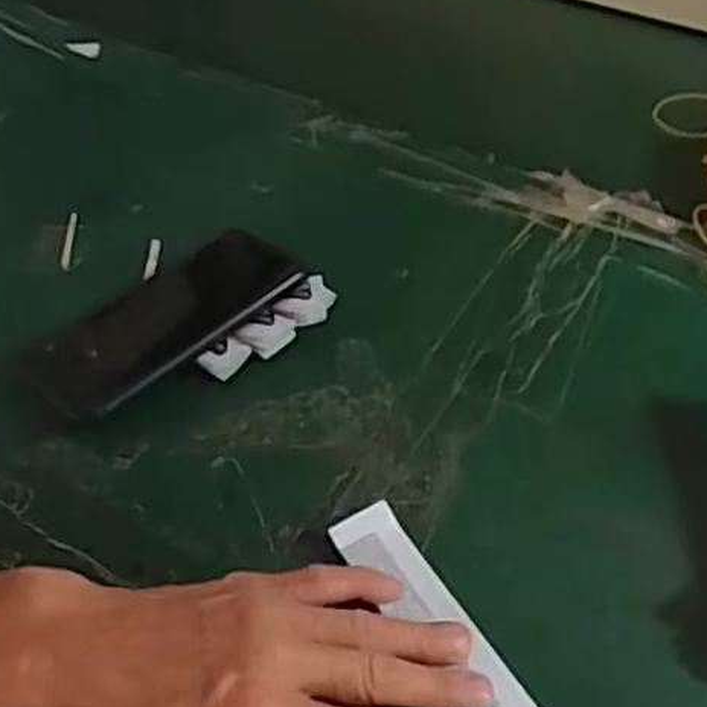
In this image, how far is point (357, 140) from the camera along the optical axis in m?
0.62

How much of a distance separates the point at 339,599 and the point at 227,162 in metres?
0.33

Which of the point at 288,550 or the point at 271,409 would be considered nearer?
the point at 288,550

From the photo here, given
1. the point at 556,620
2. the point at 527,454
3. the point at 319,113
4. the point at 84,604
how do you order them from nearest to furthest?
the point at 84,604
the point at 556,620
the point at 527,454
the point at 319,113

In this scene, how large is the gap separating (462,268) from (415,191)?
0.07 m

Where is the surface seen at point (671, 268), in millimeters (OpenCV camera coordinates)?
(196, -52, 542)

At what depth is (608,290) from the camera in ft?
1.77

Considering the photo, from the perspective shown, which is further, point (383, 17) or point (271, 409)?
point (383, 17)

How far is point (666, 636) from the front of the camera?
396 mm

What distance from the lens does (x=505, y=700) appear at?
38.4cm

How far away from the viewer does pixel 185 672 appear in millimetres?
344

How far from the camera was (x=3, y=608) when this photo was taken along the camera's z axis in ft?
1.18

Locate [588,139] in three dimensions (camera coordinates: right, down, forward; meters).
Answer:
(0.221, -0.201, 0.831)

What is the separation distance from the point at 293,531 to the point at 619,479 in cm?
16.6

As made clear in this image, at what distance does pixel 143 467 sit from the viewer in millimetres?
470

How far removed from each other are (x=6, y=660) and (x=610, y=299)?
0.38 m

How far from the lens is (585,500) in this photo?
0.44 m

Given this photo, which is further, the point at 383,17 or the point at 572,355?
the point at 383,17

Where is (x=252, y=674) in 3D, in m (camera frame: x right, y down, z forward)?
(-0.038, 0.122, 0.343)

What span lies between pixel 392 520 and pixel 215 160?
0.30 metres

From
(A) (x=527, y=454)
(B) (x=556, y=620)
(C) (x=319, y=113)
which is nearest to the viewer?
(B) (x=556, y=620)

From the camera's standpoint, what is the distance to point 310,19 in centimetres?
91.3

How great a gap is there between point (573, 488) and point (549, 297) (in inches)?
5.37
